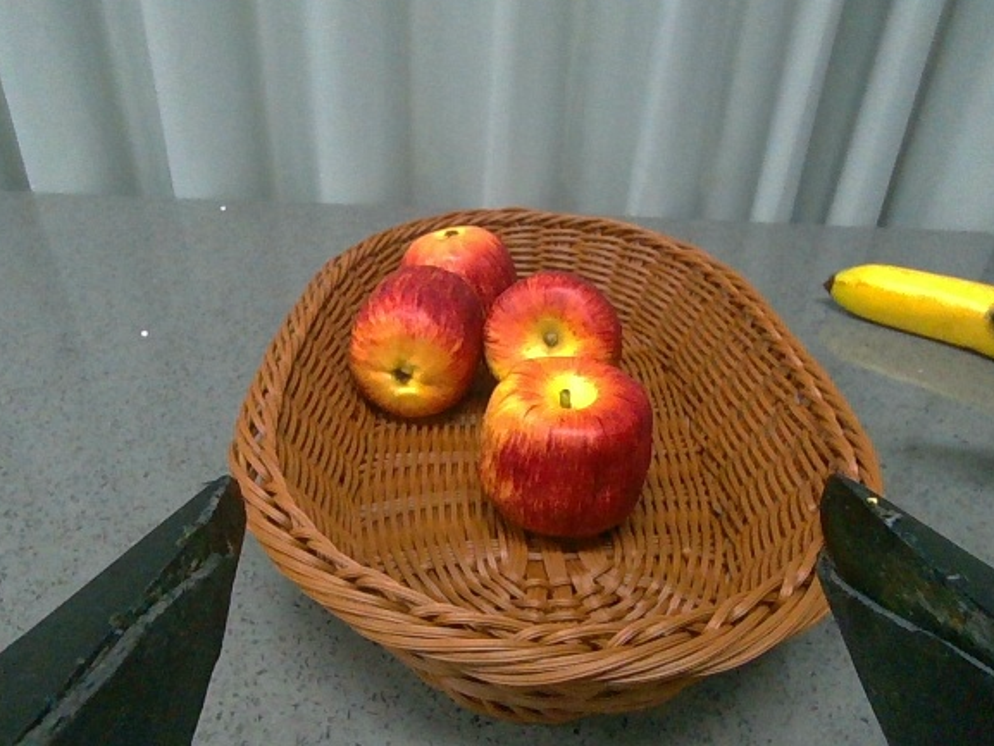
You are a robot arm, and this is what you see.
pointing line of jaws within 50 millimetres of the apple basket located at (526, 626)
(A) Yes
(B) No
(B)

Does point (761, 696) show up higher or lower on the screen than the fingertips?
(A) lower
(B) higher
(A)

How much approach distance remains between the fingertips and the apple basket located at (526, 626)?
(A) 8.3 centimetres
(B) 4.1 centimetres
(B)

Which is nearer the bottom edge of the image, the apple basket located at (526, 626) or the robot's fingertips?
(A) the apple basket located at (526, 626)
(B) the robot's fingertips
(A)

